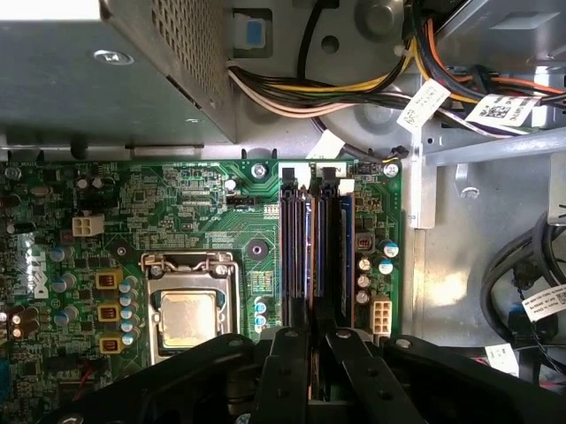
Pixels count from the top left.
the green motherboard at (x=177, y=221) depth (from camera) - 19.2cm
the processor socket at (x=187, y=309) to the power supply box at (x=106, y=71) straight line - 14.9cm
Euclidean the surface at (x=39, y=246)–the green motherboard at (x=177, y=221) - 7.8cm
